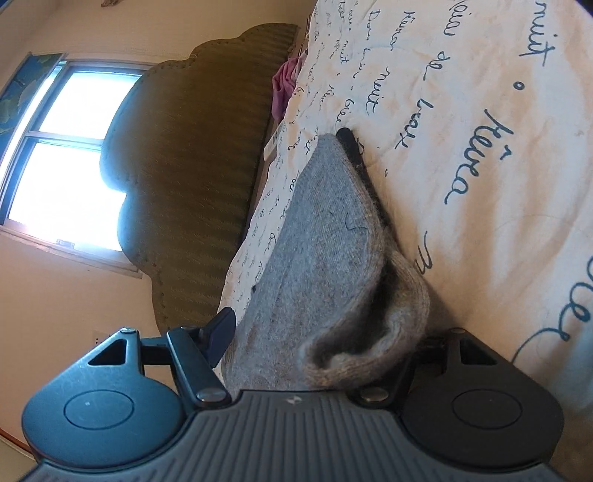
For this image, is the surface at x=382, y=371 less than 3.1 centimetres away from the camera?
[A] No
[B] Yes
[A] No
For this image, is the surface at x=446, y=136 less than 4.6 centimetres away from the camera?
[A] Yes
[B] No
[B] No
For this image, is the surface at x=450, y=223 less than 20 centimetres away from the camera?
[A] No
[B] Yes
[B] Yes
